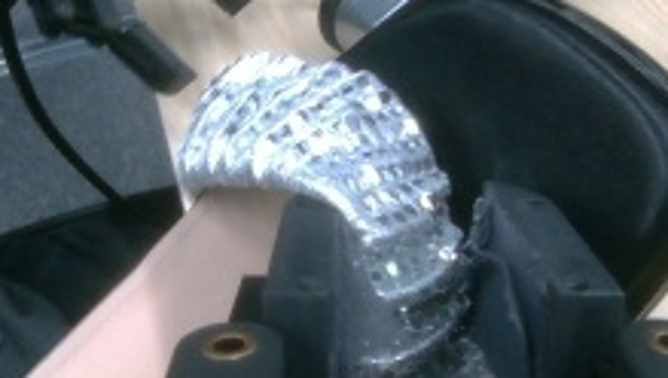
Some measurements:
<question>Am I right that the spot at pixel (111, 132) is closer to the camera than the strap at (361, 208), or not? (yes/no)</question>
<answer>no</answer>
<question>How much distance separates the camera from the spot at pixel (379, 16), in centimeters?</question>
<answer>32.7 cm</answer>
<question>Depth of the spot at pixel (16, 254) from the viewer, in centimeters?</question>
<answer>46.5 cm</answer>
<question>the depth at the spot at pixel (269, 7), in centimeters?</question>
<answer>41.0 cm</answer>
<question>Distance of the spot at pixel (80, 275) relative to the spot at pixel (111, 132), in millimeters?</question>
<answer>830 mm</answer>
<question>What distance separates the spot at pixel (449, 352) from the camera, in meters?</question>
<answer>0.098 m</answer>
